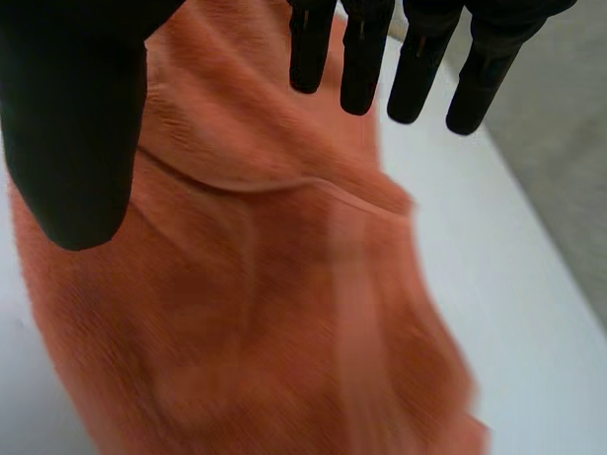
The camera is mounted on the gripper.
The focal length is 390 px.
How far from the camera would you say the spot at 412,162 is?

Roughly 428mm.

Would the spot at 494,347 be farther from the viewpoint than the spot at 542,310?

No.

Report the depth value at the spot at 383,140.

Roughly 414mm.

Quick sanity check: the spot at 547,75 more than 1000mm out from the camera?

No.

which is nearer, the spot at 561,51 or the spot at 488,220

The spot at 488,220.

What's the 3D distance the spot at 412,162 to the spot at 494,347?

Roughly 202mm.

